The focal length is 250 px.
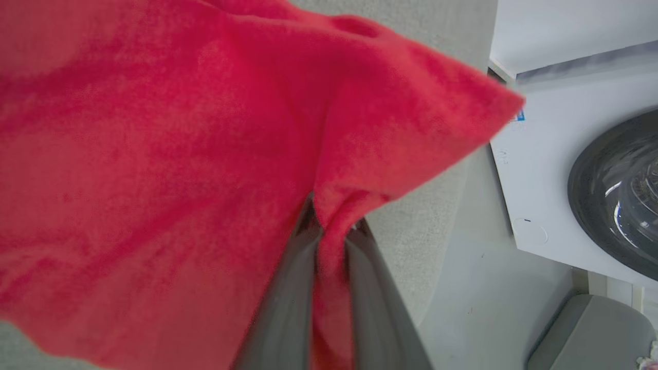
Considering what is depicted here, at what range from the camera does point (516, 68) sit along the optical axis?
706 millimetres

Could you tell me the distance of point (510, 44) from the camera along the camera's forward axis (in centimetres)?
62.8

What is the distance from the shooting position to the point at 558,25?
0.535m

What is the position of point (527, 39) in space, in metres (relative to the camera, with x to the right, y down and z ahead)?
(0.495, -0.355, 0.597)

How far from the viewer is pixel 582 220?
61.4 centimetres

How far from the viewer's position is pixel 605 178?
0.544 m

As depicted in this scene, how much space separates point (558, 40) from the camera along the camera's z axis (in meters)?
0.572

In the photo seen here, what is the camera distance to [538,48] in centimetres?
61.2

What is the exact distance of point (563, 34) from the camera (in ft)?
1.804

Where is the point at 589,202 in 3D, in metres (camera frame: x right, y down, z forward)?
(0.645, 0.050, 0.586)

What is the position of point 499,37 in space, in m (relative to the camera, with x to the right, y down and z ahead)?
(0.433, -0.364, 0.611)

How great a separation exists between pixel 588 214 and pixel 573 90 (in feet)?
1.010

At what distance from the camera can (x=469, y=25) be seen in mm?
222

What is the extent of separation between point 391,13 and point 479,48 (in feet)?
0.380
